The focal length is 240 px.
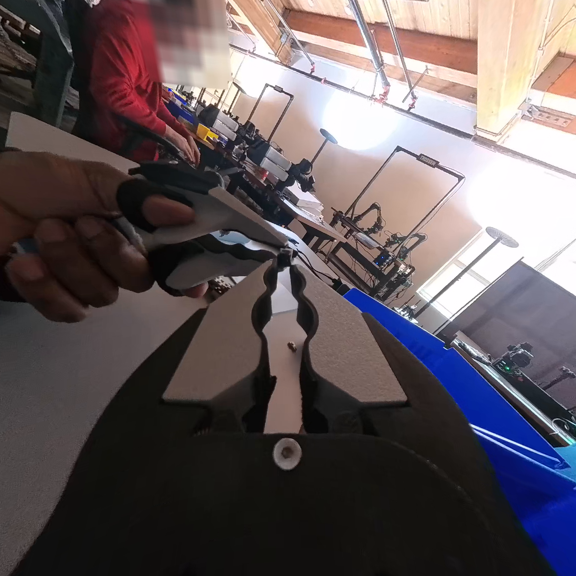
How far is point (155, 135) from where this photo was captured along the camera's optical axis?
102.6cm

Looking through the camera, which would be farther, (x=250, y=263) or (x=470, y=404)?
(x=470, y=404)

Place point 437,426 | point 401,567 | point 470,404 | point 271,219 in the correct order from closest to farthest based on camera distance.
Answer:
1. point 401,567
2. point 437,426
3. point 470,404
4. point 271,219

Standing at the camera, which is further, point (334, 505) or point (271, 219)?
point (271, 219)

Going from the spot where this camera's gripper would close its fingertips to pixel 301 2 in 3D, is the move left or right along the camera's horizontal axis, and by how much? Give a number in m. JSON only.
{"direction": "right", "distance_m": 0.243}

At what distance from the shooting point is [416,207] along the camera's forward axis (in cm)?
371.6

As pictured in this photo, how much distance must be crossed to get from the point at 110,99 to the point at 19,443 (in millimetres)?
1228

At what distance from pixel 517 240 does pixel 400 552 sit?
4262 millimetres

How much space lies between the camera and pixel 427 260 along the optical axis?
365.5cm

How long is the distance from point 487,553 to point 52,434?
192 millimetres

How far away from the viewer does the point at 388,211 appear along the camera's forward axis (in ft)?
12.967

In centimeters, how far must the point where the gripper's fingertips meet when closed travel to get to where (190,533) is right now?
12.7

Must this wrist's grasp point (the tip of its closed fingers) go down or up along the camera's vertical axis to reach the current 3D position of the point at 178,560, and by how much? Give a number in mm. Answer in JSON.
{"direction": "down", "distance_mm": 57}

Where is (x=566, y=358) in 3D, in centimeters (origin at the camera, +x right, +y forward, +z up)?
(299.4, 259.5, -75.5)

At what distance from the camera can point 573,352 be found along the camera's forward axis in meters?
2.572

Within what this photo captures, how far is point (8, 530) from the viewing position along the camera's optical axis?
10.4 cm

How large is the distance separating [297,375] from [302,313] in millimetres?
214

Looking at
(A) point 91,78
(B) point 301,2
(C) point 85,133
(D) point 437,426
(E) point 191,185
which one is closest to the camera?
(D) point 437,426

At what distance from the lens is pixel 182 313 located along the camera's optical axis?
263 millimetres

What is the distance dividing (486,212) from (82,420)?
170.00 inches

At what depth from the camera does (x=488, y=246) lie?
118.46 inches

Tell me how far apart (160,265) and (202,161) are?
2.626 m

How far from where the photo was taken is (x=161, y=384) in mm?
68

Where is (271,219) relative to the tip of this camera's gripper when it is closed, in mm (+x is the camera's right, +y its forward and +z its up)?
(-101, 1384, 421)

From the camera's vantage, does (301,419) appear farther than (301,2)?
No

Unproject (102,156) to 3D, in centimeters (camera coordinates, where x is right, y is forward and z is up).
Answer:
(-34.9, 45.4, 24.7)

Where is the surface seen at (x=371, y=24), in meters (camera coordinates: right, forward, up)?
(1.301, 3.748, 4.083)
